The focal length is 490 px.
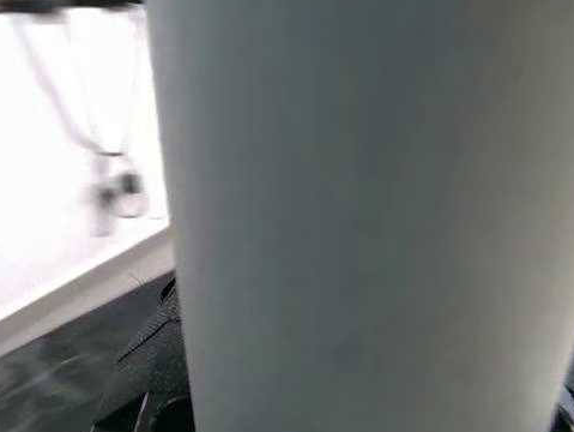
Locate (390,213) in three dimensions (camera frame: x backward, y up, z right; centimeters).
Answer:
(-4.4, 0.0, 0.9)

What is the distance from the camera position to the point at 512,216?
45 mm

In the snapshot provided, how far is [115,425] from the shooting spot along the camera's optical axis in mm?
62

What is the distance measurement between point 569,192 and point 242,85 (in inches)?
1.25

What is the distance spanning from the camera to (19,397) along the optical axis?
12.00 inches

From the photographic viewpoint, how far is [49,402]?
301 mm

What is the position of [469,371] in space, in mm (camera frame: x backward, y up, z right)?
(-53, -17, 20)

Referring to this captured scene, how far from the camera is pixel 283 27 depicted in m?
0.039

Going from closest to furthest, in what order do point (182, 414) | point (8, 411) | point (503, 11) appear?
point (503, 11)
point (182, 414)
point (8, 411)

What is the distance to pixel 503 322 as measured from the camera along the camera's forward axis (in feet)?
0.166

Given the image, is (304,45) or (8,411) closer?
(304,45)

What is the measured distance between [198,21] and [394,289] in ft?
0.101

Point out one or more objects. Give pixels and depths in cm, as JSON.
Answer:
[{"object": "leg", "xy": [378, 177], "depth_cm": 4.3}]

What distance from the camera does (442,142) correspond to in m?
0.041

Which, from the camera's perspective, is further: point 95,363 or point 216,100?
point 95,363

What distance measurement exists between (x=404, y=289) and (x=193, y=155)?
24 mm

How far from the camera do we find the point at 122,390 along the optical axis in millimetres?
66

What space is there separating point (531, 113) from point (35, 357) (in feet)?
1.212
